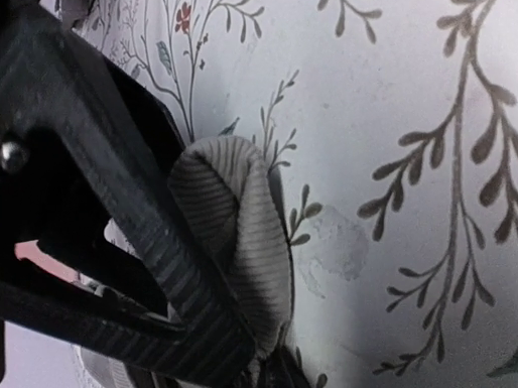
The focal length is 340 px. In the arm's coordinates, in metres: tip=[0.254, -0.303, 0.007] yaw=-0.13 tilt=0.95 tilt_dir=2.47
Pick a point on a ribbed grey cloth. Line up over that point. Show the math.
Ribbed grey cloth: at (219, 184)
Where the gripper would land: (268, 357)
Gap right in the picture ≈ -0.013 m
Gap up in the picture ≈ 0.053 m
Picture right, in the arm's axes = (cos(yaw), sin(yaw)) = (cos(-0.13), sin(-0.13)) = (0.992, -0.130)
Picture up, in the arm's axes = (-sin(yaw), cos(yaw)) = (0.130, 0.992)
Move = gap right × picture right + gap up × picture up = -0.013 × (0.992, -0.130) + 0.053 × (0.130, 0.992) = (-0.006, 0.054) m
Goal = tip + move = (0.254, -0.303) + (-0.006, 0.054) = (0.248, -0.249) m
Length of the move = √((-0.006)² + 0.054²) = 0.054 m
Already lined up (within 0.02 m)? 0.054 ≥ 0.02, so no
